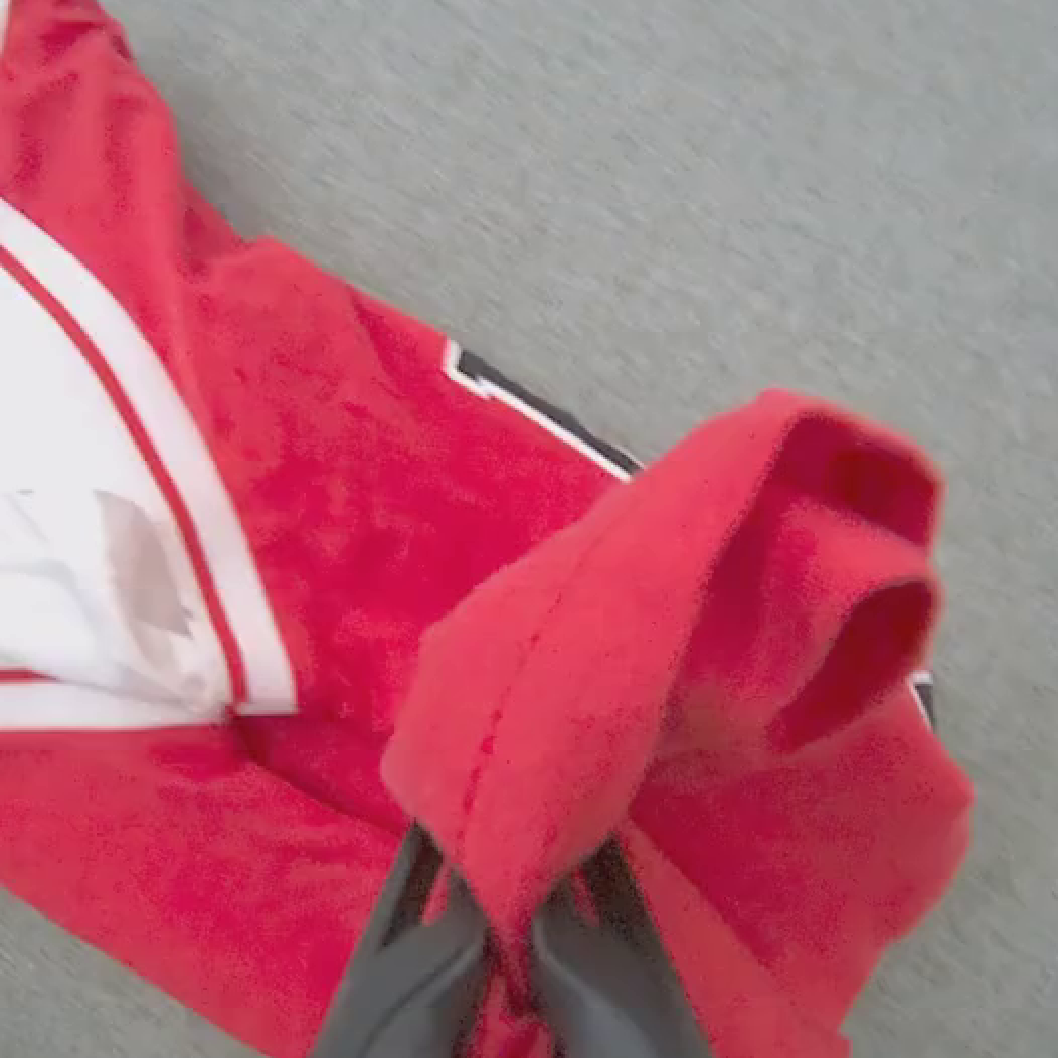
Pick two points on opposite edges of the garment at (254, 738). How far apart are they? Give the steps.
Physical span ≈ 15.2 cm
Opposite edges: (130, 965), (467, 352)
Apparent span = √((467 − 130)² + (965 − 352)²) = 700 px
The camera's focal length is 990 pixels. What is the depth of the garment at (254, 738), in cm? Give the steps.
Distance from the camera = focal length × physical span / apparent span = 990 × 15.2 / 700 = 21.5 cm
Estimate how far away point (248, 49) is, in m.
0.249
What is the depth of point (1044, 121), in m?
0.244
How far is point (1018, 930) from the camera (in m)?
0.202
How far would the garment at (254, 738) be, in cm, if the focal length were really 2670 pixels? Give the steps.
Distance from the camera = focal length × physical span / apparent span = 2670 × 15.2 / 700 = 58.0 cm
